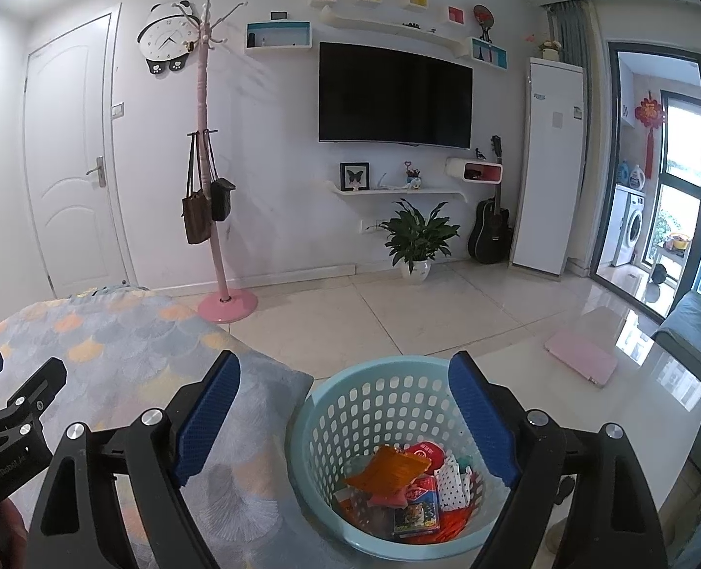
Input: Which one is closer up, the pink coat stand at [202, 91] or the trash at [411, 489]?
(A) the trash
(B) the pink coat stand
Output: (A)
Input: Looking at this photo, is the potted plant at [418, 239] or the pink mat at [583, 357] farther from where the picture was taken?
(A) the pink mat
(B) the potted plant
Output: (B)
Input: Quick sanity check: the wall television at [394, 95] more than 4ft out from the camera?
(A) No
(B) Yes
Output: (B)
